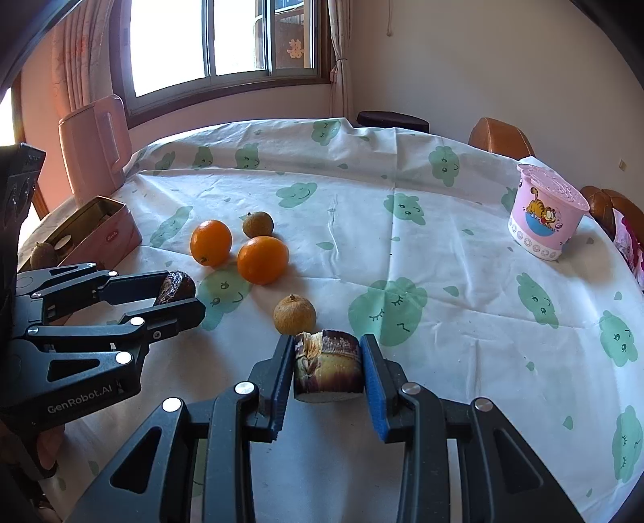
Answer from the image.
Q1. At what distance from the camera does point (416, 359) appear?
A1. ~5.2 in.

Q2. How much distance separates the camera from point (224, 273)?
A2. ~7.2 in.

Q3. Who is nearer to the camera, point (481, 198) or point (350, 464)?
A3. Point (350, 464).

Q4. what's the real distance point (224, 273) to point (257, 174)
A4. ~7.6 in.

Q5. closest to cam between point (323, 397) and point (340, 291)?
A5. Point (323, 397).

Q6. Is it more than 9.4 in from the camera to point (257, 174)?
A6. Yep.

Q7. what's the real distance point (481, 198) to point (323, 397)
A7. ~12.4 in.

